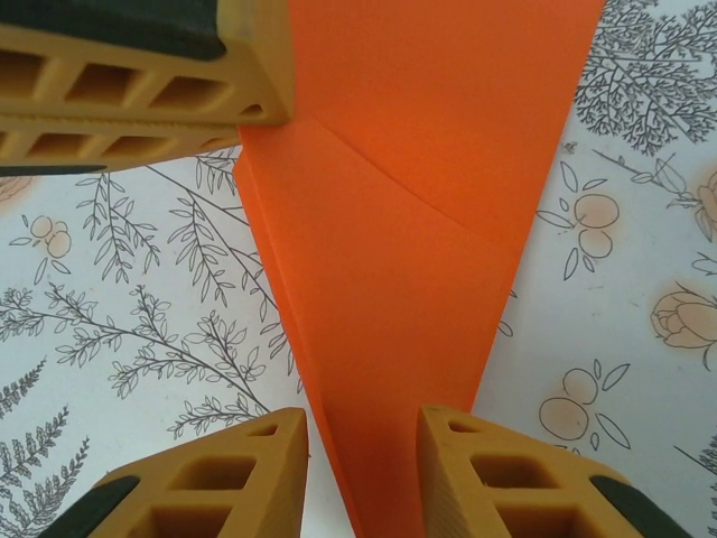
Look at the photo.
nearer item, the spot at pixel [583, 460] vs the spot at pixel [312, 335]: The spot at pixel [583, 460]
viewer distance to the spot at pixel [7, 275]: 15 centimetres
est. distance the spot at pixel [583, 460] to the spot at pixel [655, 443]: 7 centimetres
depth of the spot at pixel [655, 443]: 12 centimetres
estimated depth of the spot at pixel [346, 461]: 12 centimetres
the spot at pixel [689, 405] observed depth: 12 centimetres
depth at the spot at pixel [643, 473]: 11 centimetres
